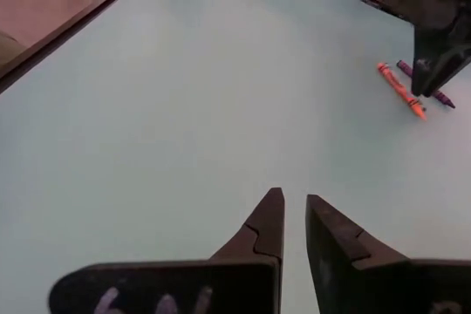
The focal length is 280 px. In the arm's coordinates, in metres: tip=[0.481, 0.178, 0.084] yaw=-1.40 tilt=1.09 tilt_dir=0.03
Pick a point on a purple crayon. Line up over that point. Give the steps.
Purple crayon: at (446, 99)
Spot straight below the gripper: (255, 274)
Error right in the picture ~ 0.220 m
Error up in the picture ~ 0.215 m
Picture right, in the arm's axes = (cos(yaw), sin(yaw)) = (cos(-1.40), sin(-1.40)) = (0.170, -0.985)
Picture up, in the arm's axes = (-sin(yaw), cos(yaw)) = (0.985, 0.170)
Move = error right * picture right + error up * picture up = 0.220 * (0.170, -0.985) + 0.215 * (0.985, 0.170) = (0.249, -0.180) m
New position = tip + move = (0.481, 0.178) + (0.249, -0.180) = (0.730, -0.002) m
Length of the move = sqrt(0.249**2 + (-0.180)**2) = 0.307 m
Lined up before the move (within 0.02 m)? 0.307 >= 0.02, so no
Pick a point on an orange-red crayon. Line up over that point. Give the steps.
Orange-red crayon: at (415, 105)
Spot straight below the gripper: (255, 274)
Error right in the picture ~ 0.170 m
Error up in the picture ~ 0.192 m
Picture right, in the arm's axes = (cos(yaw), sin(yaw)) = (cos(-1.40), sin(-1.40)) = (0.170, -0.985)
Picture up, in the arm's axes = (-sin(yaw), cos(yaw)) = (0.985, 0.170)
Move = error right * picture right + error up * picture up = 0.170 * (0.170, -0.985) + 0.192 * (0.985, 0.170) = (0.218, -0.135) m
New position = tip + move = (0.481, 0.178) + (0.218, -0.135) = (0.699, 0.043) m
Length of the move = sqrt(0.218**2 + (-0.135)**2) = 0.256 m
Lined up before the move (within 0.02 m)? 0.256 >= 0.02, so no
